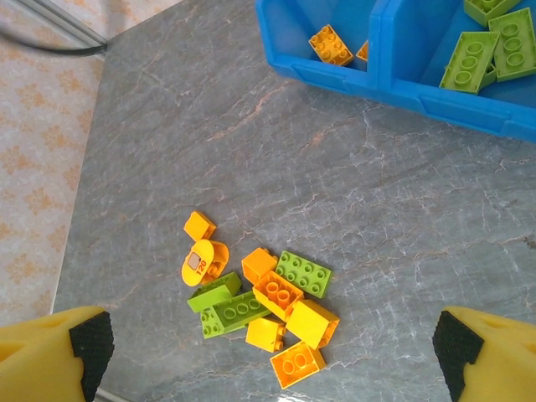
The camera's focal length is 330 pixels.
Should the lime green brick at pixel (224, 288) go down or up in the frame in order to reach the blue bin at pixel (412, 35)?
Up

The blue bin at pixel (412, 35) doesn't move. Which way, right or left, does the lime green brick at pixel (224, 288) need to travel in the image to reach it?
Right

